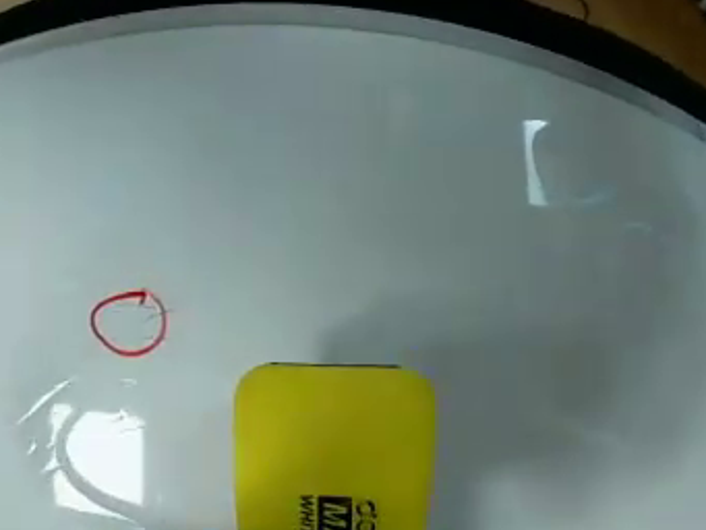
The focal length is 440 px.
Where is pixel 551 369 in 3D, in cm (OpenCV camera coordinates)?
(8.2, 3.9, 16.2)

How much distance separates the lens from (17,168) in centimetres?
16.4

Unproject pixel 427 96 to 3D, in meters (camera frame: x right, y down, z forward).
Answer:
(0.033, -0.076, 0.182)

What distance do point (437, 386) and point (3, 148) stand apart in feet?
0.777

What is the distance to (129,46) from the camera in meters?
0.179

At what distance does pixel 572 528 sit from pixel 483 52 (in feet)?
0.733

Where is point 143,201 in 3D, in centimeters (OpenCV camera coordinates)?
(-8.4, -2.9, 16.4)

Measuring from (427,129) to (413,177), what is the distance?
2.4cm

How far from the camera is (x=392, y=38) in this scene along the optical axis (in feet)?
0.613

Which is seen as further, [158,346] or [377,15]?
[377,15]

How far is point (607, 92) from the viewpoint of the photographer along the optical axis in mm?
193

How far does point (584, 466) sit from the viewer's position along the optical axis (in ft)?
0.510

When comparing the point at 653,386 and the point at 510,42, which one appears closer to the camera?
the point at 653,386

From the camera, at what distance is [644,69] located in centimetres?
20.2

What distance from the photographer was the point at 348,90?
0.179m

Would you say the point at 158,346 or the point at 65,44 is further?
the point at 65,44

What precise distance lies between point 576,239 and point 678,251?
6.9cm

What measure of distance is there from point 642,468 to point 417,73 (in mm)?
209

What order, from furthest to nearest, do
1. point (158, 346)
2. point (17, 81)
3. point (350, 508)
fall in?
point (17, 81), point (158, 346), point (350, 508)

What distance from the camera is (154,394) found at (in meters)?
0.149

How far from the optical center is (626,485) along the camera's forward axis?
15.5cm

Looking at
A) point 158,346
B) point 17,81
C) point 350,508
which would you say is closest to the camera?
point 350,508
